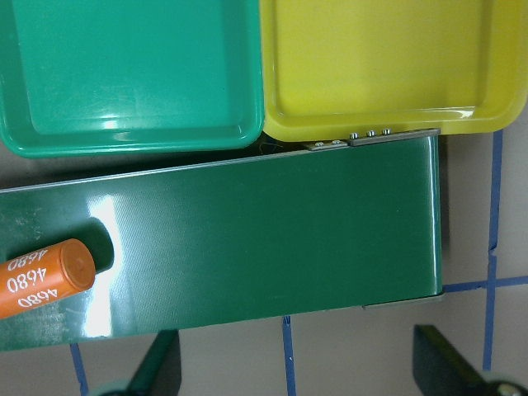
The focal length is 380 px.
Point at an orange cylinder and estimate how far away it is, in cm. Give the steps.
Location: (50, 274)
Endpoints: (34, 252), (51, 302)
Size in pixels = √((51 - 34)² + (302 - 252)²) = 53 px
Actual size ≈ 4.5 cm
Depth = focal length × actual size / size in pixels = 380 × 4.5 / 53 = 32.3 cm
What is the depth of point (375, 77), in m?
0.382
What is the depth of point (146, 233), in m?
0.342
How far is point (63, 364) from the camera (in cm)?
44.4
